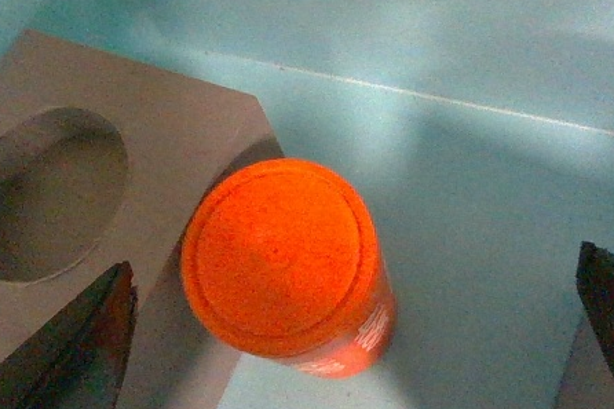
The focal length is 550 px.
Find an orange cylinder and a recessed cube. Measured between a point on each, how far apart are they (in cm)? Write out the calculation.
Orange cylinder: at (285, 270), depth ≈ 12.4 cm
Recessed cube: at (40, 208), depth ≈ 15.7 cm
Gap in the image plane ≈ 7.1 cm
Depth gap = 15.7 - 12.4 = 3.3 cm
Straight-line distance = √(gap in the image plane² + depth gap²) = √(7.1² + 3.3²) = 7.8 cm
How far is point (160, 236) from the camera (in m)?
0.140
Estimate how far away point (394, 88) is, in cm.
24.5
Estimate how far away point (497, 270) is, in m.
0.204
